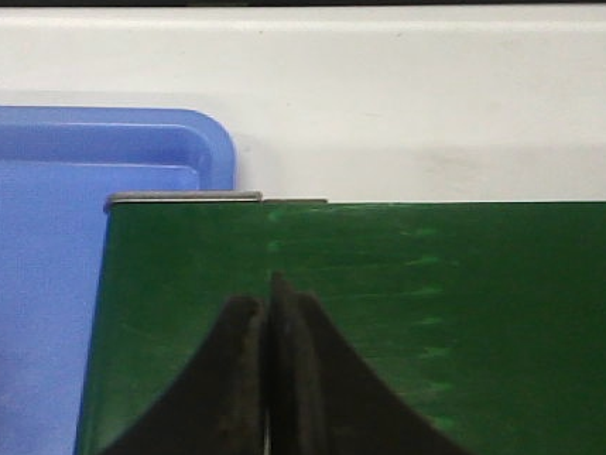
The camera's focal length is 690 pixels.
Estimate the camera's range to the point at (353, 250).
=> I'd estimate 0.334 m.
Measure the point at (353, 250) to the point at (181, 280), straight line.
=> roughly 0.083 m
Range to the point at (336, 250)?
=> 0.334 m from the camera.
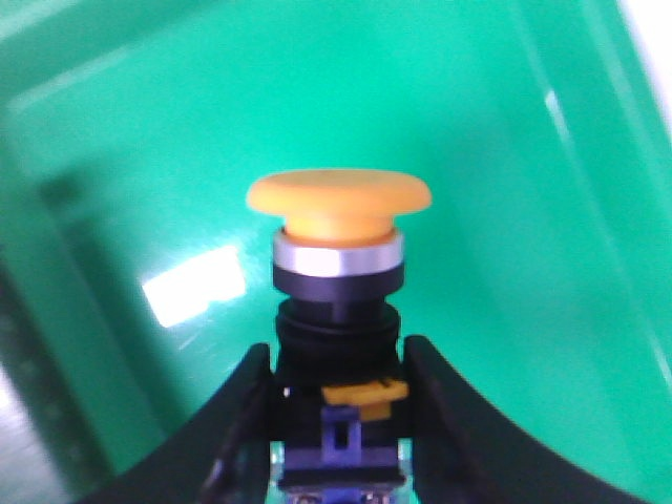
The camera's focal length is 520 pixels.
Estimate the camera's range to the point at (311, 223).
=> I'd estimate 0.100 m.
Measure the point at (635, 417) to the point at (342, 158), straight line.
=> roughly 0.185 m
Range to the point at (342, 158)?
=> 0.236 m from the camera.
